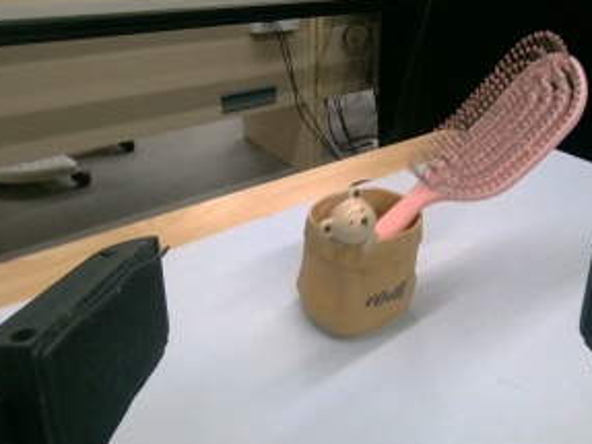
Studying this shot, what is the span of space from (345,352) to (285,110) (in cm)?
166.2

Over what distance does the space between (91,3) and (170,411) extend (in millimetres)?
1203

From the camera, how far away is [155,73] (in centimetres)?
136.2

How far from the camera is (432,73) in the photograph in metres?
1.485

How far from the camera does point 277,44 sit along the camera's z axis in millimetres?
1530

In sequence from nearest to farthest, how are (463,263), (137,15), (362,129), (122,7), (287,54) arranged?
(463,263) < (137,15) < (122,7) < (287,54) < (362,129)

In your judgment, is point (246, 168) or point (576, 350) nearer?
point (576, 350)

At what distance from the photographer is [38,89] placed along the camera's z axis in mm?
1219

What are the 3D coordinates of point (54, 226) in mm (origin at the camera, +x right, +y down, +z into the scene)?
(-831, 15, 1598)

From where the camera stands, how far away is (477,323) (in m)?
0.314

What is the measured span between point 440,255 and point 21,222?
1.650 metres

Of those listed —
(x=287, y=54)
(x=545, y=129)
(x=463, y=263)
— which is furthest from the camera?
(x=287, y=54)

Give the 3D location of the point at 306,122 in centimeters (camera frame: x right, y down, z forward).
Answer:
(4.1, -36.8, 167.4)

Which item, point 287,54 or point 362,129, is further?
point 362,129

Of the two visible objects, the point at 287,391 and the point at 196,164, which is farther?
the point at 196,164

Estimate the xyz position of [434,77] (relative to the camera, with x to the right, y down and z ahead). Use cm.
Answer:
(47.2, -49.2, 150.0)

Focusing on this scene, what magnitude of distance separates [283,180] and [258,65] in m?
1.095

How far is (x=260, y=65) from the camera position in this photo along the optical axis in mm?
1534

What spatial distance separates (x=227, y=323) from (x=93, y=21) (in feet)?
2.746

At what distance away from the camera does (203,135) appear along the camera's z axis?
90.14 inches

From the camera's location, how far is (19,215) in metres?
1.662

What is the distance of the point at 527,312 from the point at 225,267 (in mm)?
238

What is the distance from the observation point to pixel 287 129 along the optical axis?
1906 mm
